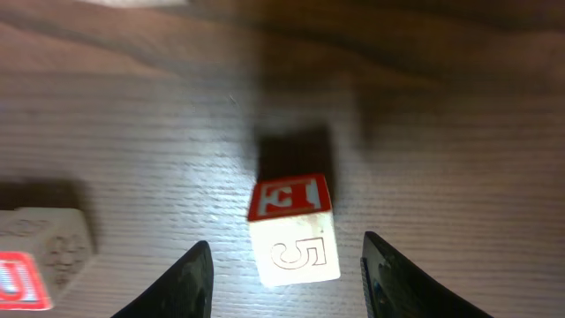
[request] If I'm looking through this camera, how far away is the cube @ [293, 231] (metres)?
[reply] 0.097 m
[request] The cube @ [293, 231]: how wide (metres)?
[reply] 0.028 m
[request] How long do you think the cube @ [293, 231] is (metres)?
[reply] 0.041 m
